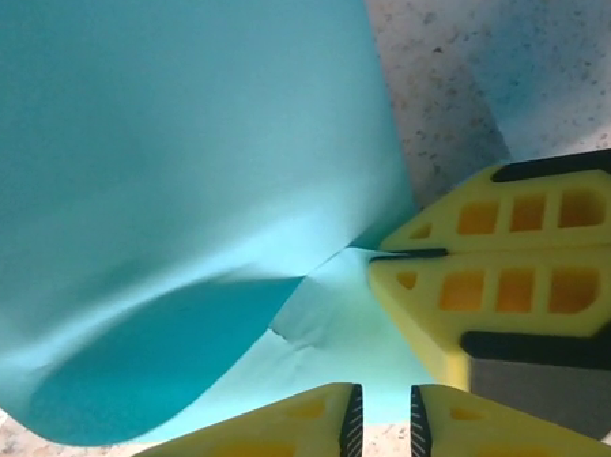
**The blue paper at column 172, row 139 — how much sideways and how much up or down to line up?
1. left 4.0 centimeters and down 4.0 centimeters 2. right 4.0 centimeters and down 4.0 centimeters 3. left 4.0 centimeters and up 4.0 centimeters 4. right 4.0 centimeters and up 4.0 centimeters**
3. left 4.0 centimeters and up 4.0 centimeters

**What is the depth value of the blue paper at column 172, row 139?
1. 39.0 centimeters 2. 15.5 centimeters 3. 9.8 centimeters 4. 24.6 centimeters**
3. 9.8 centimeters

